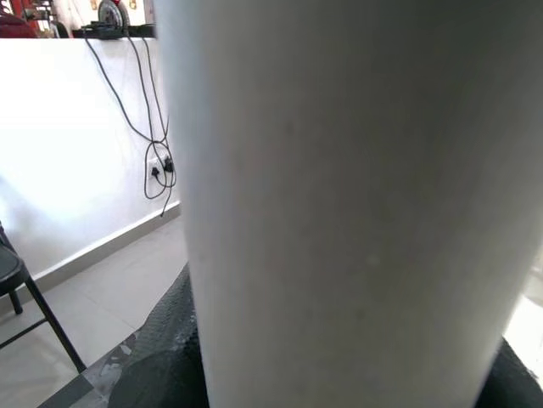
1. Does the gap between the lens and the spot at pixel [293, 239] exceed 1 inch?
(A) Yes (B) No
A
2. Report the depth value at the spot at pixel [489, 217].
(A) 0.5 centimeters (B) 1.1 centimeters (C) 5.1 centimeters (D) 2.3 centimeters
C
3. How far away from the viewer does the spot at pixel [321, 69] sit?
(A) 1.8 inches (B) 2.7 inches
A
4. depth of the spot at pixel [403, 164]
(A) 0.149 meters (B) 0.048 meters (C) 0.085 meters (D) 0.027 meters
B
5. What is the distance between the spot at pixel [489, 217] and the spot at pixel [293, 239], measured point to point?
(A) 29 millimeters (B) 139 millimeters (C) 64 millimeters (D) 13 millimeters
A
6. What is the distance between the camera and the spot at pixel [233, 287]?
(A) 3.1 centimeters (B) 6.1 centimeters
B
